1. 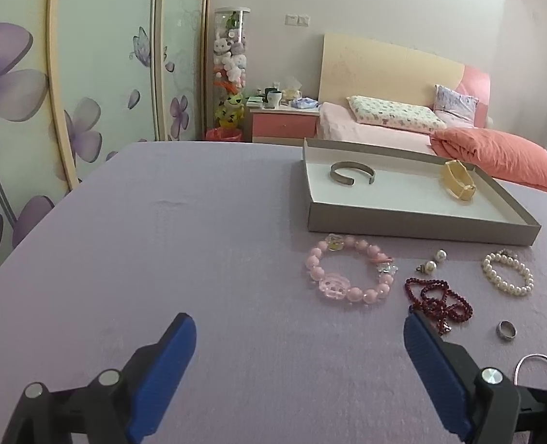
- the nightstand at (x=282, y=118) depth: 195 cm
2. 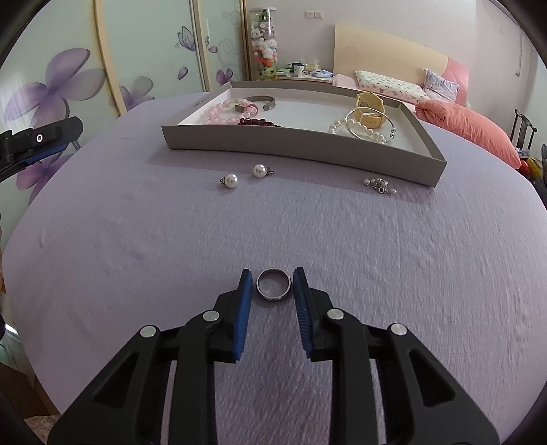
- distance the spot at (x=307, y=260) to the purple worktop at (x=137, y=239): 14 cm
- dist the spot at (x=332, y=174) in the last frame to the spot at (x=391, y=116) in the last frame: 23 cm
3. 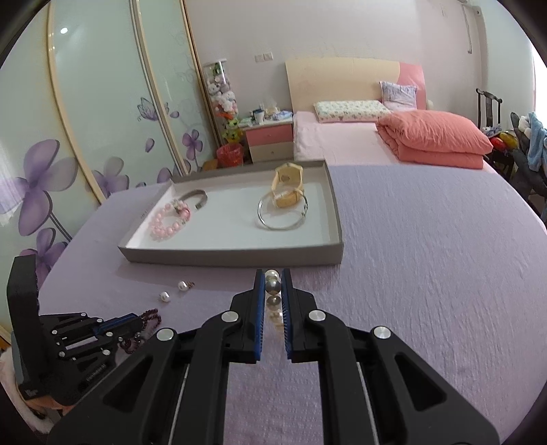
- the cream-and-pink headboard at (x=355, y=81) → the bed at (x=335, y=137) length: 95 cm
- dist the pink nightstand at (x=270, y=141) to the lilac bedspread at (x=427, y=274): 189 cm
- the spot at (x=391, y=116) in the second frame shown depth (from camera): 29 cm
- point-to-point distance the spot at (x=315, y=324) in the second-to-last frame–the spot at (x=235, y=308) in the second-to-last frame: 3 cm
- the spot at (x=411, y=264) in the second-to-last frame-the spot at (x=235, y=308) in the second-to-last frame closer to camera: the spot at (x=235, y=308) in the second-to-last frame
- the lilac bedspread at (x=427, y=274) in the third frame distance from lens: 19 cm
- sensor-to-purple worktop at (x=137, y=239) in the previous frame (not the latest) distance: 15 cm
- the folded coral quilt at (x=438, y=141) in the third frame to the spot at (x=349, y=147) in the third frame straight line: 55 cm
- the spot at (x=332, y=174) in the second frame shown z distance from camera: 19 cm
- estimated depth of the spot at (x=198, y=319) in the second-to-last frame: 7 cm
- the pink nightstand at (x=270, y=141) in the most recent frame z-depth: 188 cm
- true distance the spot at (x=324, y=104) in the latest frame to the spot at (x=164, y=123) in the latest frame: 139 cm
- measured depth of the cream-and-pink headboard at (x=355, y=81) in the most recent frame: 161 cm
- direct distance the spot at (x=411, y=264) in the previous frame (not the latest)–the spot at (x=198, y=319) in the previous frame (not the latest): 14 cm
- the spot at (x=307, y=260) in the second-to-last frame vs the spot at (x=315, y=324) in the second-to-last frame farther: the spot at (x=307, y=260) in the second-to-last frame
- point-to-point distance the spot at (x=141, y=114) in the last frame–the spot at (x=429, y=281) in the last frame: 159 cm
